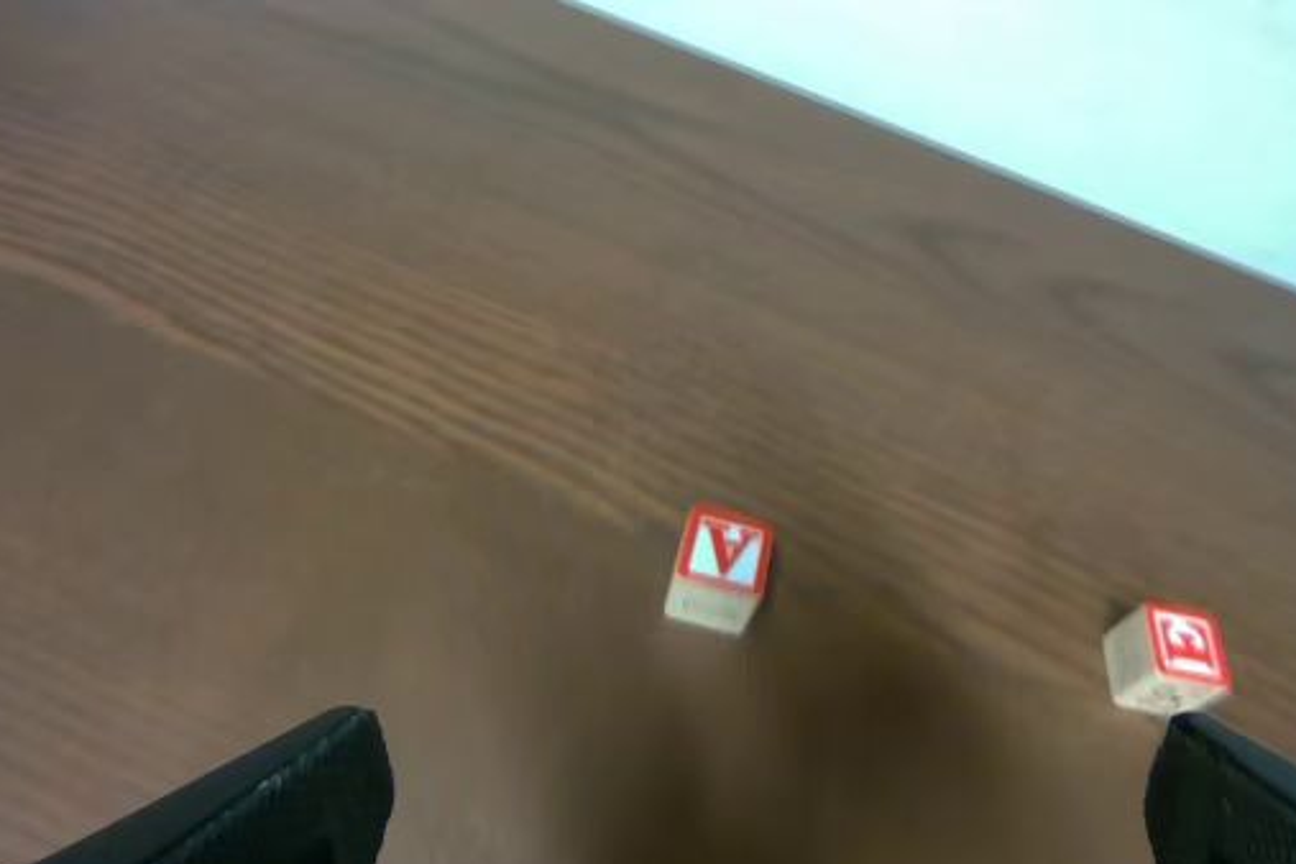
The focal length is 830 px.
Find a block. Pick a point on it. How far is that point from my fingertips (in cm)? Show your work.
Where the fingertips would meet: pixel (754, 756), depth ≈ 9.5 cm
Block: pixel (1161, 642), depth ≈ 30.5 cm
Ahead = object depth − fingertip depth = 30.5 − 9.5 = 21.0 cm
Right of the fingertips ≈ 14.8 cm
Down from the fingertips ≈ 3.3 cm
Distance = √(ahead² + right² + down²) = √(21.0² + 14.8² + 3.3²) = 25.9 cm
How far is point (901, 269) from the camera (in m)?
0.45
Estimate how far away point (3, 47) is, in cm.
39.2
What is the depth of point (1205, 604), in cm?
36.0
